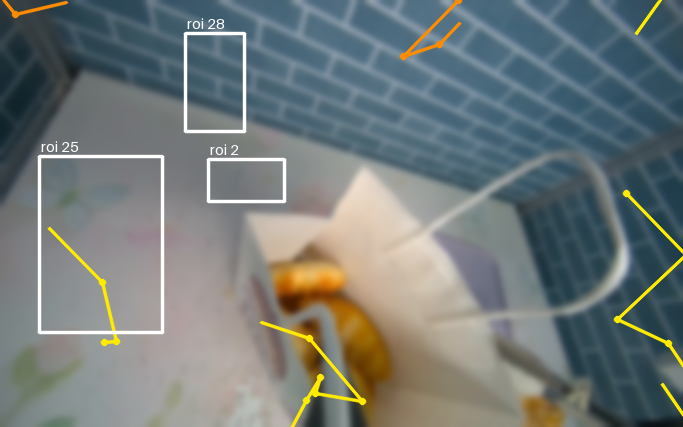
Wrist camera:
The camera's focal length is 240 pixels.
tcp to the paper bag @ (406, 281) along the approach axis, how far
~0.105 m
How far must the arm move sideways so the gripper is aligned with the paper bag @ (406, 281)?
right: 0.065 m
